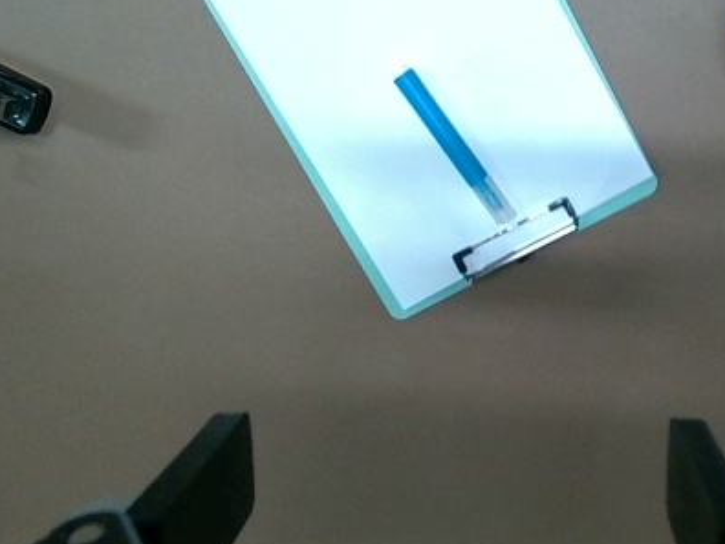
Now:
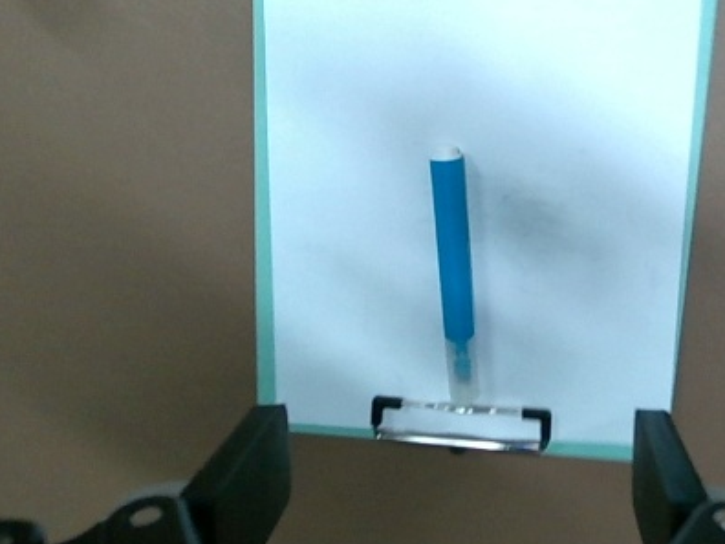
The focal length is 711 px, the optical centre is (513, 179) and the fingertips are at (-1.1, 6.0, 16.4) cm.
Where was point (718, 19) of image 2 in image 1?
out of view
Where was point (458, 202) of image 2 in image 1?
[425, 96]
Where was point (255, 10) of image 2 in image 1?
[240, 58]
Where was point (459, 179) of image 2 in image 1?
[417, 81]
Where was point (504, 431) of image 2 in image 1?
[545, 227]
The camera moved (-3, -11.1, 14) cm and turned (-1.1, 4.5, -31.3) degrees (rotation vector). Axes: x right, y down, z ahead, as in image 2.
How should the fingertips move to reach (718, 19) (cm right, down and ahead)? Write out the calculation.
Same point in image 1: out of view, so can't triangulate
Estimated depth ≈ 33.5 cm
Right of the camera = (x − centre x) × depth ÷ focal length = (718 − 513) × 33.5 ÷ 711 = 9.7 cm
Down from the camera = (y − centre y) × depth ÷ focal length = (19 − 179) × 33.5 ÷ 711 = -7.5 cm
From the fingertips = (right, down, depth) − fingertips = (9.7, -7.5, 33.5) − (-1.1, 6.0, 16.4) = (10.8, -13.5, 17.1) cm
Would closing now pinch that exact spot? no
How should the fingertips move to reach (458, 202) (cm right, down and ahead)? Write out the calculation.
Same point in image 1: (425, 96)
Lens distortion: small
Without the rotation = (425, 96) rotated by (1.1, -4.5, 31.3) degrees = (431, 33)
Parallax in y = 33 − 202 = -169 px
Pixels from centre = 33 − 179 = -146 px
Depth = (focal length × move down − pixels from centre × move ahead) ÷ parallax = (711 × (-11.1) − (-146) × 14) ÷ (-169) = (-7892.1 − (-2044)) ÷ (-169) = -5848.1 ÷ (-169) = 34.6 cm
Right of the camera = (x − centre x) × depth ÷ focal length = (458 − 513) × 34.6 ÷ 711 = -2.7 cm
Down from the camera = (y − centre y) × depth ÷ focal length = (202 − 179) × 34.6 ÷ 711 = 1.1 cm
From the fingertips = (right, down, depth) − fingertips = (-2.7, 1.1, 34.6) − (-1.1, 6.0, 16.4) = (-1.6, -4.9, 18.2) cm
Would closing now pinch that exact spot? no
